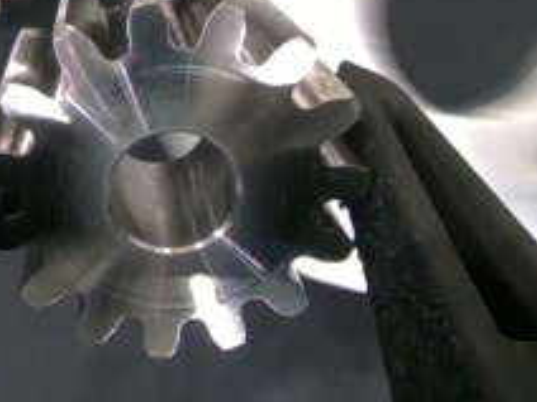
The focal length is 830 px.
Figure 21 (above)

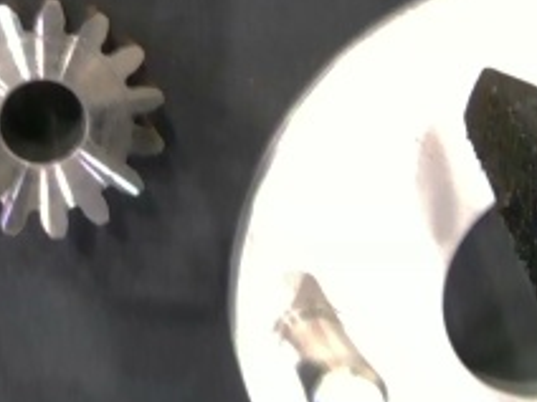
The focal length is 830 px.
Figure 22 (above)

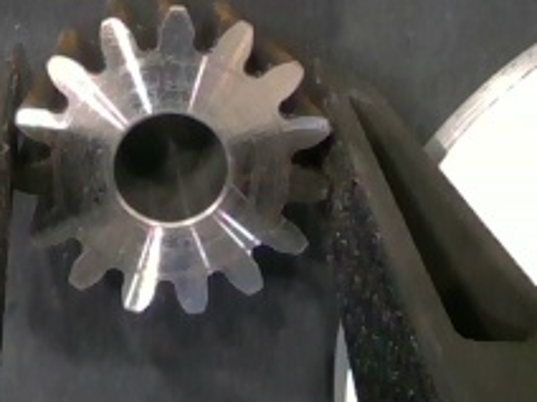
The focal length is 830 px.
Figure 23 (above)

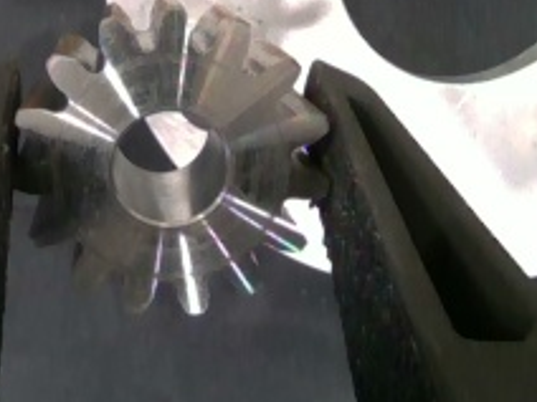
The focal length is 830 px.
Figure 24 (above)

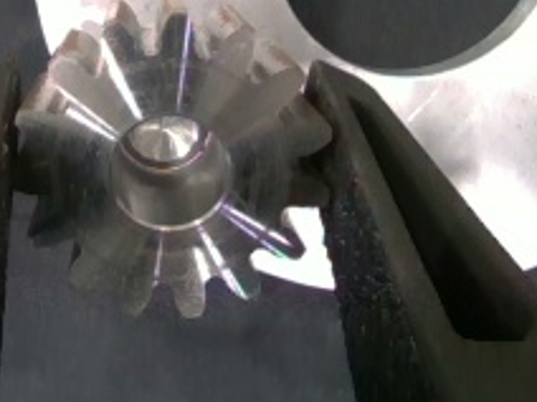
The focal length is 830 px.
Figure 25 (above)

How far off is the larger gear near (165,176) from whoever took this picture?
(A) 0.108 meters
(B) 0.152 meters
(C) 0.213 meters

A

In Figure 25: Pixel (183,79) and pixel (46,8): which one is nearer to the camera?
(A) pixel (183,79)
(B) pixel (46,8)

A

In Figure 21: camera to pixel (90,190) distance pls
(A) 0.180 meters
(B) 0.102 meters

B

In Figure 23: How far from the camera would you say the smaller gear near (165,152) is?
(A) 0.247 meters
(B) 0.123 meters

B

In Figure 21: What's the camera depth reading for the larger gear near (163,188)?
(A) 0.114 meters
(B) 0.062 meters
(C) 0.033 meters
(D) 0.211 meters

A

